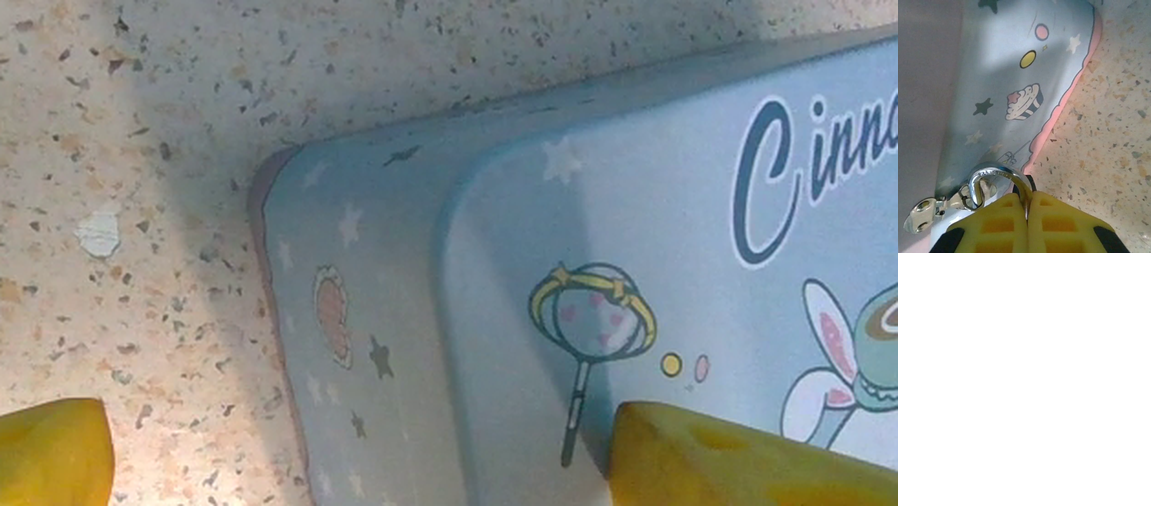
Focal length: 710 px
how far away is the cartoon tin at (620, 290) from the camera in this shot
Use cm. 9.0cm.
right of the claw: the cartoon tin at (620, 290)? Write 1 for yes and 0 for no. 1
